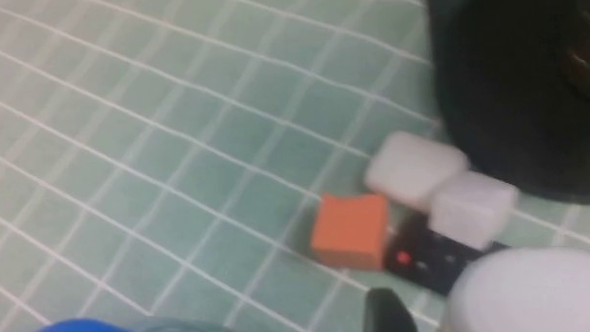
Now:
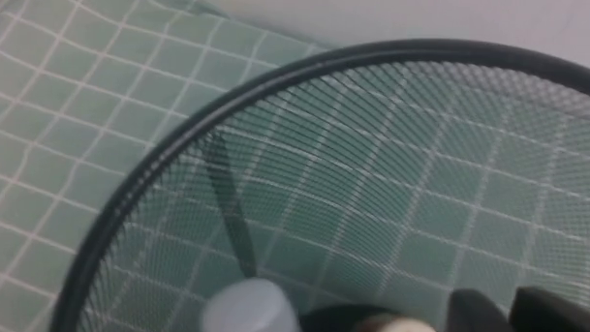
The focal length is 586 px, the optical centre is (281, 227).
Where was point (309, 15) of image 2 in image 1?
out of view
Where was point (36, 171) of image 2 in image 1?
out of view
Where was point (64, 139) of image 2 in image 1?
out of view
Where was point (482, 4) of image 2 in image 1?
out of view
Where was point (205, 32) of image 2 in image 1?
out of view
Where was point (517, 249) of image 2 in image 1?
out of view
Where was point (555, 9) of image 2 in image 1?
out of view
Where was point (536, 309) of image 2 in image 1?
on the gripper
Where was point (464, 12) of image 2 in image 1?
out of view
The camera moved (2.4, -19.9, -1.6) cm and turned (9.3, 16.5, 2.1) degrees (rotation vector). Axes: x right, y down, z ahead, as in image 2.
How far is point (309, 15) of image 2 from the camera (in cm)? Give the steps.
Match in image 1: out of view, so can't triangulate
Estimated depth ≈ 48.3 cm
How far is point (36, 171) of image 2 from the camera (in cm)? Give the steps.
Match in image 1: out of view, so can't triangulate
Estimated depth ≈ 51.3 cm
